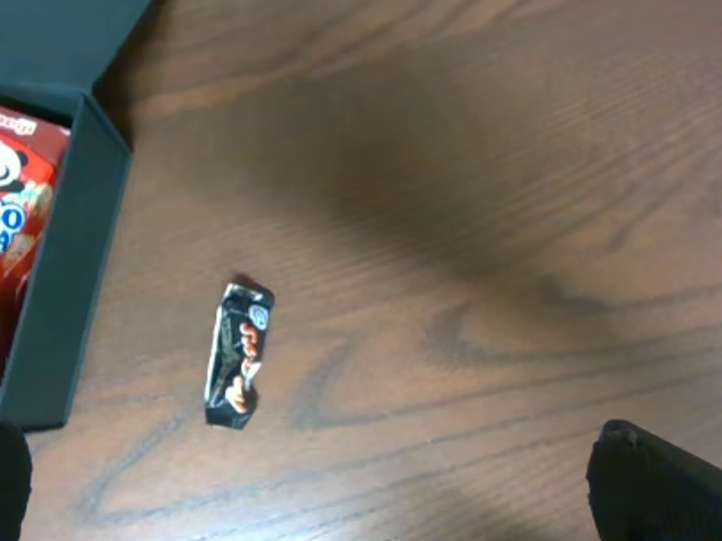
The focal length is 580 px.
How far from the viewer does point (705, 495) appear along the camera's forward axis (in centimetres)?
7.4

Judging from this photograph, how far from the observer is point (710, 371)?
1.243 feet

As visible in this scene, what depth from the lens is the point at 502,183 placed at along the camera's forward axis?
39.3cm

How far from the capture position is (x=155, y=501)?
0.33 m

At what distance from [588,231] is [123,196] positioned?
306mm

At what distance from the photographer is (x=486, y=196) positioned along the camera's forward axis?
39.0 cm

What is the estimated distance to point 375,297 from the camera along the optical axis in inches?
14.49

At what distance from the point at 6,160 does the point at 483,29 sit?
0.32m

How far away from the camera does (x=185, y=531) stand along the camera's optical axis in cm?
32.8

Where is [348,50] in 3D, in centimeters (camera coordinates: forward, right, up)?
(40.3, -0.9, 15.5)

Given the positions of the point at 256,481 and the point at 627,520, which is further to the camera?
the point at 256,481

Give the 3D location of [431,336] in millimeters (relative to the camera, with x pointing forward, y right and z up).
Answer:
(366, 43, -41)

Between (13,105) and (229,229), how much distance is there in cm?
14.4

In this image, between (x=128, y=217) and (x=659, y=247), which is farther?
(x=659, y=247)

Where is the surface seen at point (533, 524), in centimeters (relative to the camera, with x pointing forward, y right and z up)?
(34.9, 9.9, -14.8)

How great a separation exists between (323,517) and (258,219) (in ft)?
0.61

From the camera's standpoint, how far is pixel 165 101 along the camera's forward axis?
382mm

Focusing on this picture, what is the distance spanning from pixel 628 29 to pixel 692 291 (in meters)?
0.19

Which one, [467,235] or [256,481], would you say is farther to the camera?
[467,235]

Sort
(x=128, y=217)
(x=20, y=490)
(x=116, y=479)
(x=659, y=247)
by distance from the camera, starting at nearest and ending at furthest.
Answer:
1. (x=20, y=490)
2. (x=116, y=479)
3. (x=128, y=217)
4. (x=659, y=247)

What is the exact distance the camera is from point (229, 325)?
334 millimetres

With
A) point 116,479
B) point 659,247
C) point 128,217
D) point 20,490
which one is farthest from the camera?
point 659,247

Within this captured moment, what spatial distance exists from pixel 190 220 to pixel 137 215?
1.38 inches
